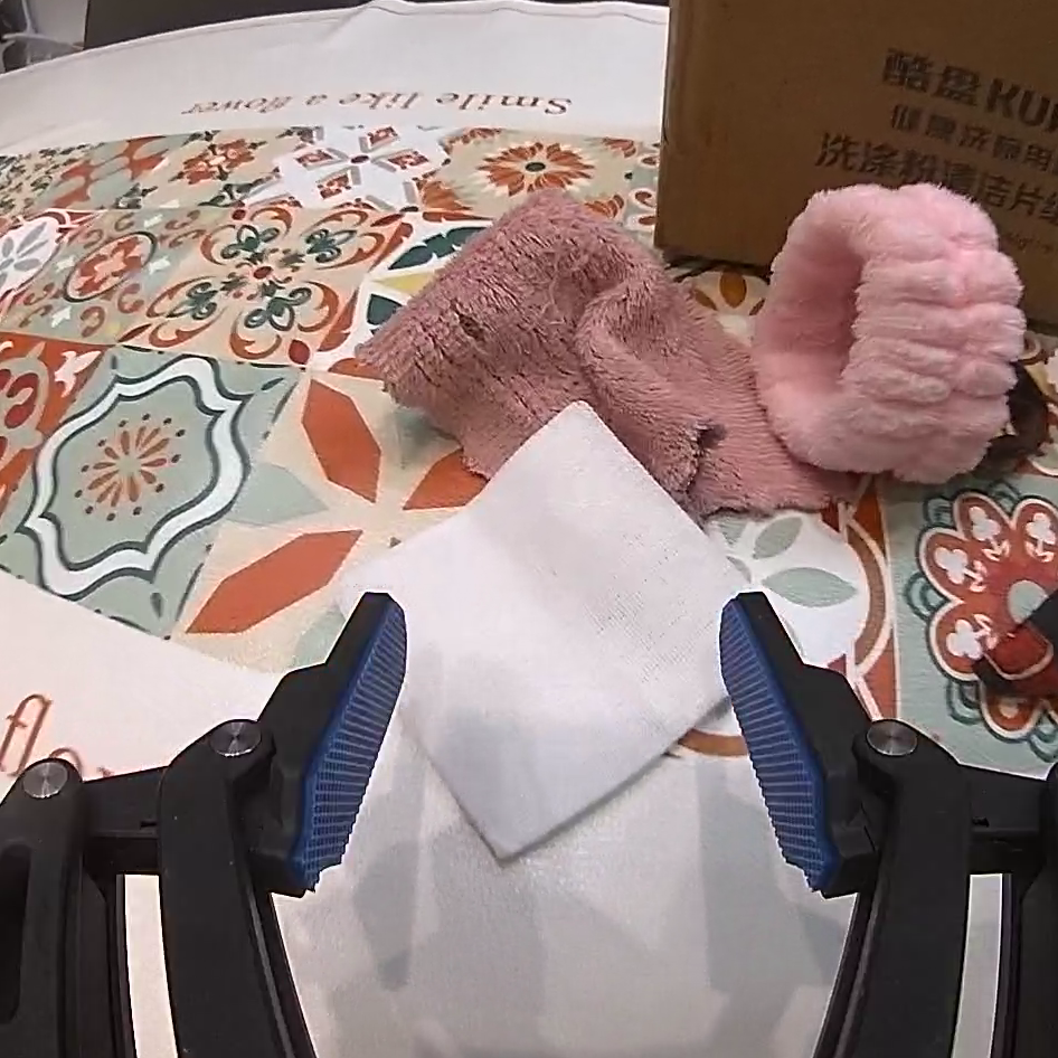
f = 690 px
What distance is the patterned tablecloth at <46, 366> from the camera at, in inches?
8.7 in.
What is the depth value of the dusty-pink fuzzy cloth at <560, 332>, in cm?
18.3 cm.
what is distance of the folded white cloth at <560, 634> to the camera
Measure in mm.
151 mm.
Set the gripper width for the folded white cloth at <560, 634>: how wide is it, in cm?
8.0 cm.
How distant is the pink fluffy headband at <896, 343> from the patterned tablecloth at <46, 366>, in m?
0.296 m.
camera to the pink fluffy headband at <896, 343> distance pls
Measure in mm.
147 mm.
